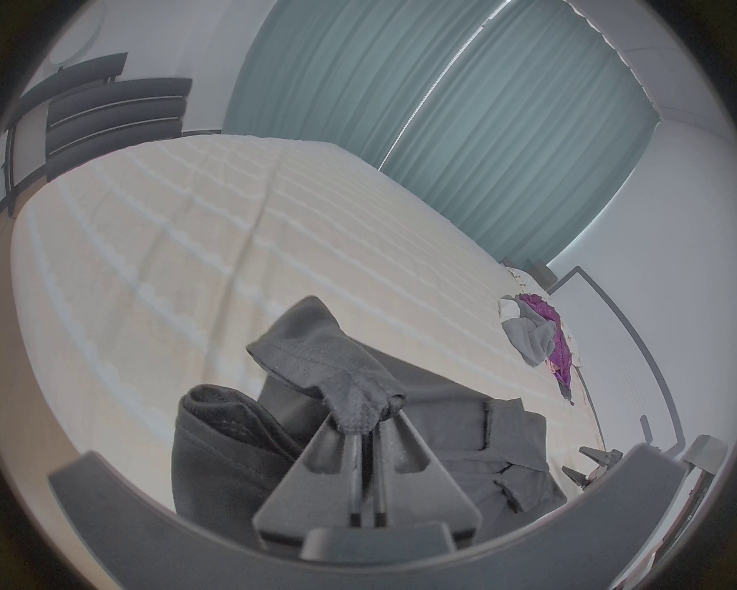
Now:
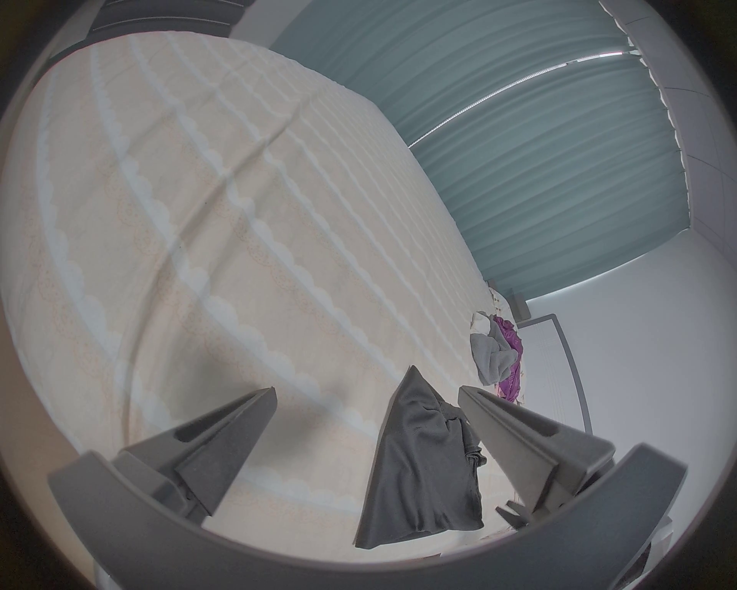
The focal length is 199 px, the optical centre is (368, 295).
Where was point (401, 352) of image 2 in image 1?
[435, 370]
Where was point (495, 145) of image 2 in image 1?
[455, 133]
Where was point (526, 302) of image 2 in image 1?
[547, 266]
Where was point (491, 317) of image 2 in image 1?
[516, 297]
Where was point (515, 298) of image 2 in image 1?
[535, 267]
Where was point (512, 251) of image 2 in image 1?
[514, 223]
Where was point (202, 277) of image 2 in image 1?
[240, 365]
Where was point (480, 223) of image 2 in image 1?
[473, 210]
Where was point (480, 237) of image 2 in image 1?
[479, 224]
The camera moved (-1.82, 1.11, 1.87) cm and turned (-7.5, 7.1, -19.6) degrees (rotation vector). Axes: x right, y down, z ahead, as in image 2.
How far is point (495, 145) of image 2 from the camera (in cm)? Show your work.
In image 1: (455, 133)
Lens distortion: too large to triangulate
Depth by eye ≈ 101.2 cm
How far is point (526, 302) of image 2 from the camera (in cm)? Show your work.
In image 1: (547, 266)
Lens distortion: too large to triangulate
Depth by eye ≈ 158.0 cm
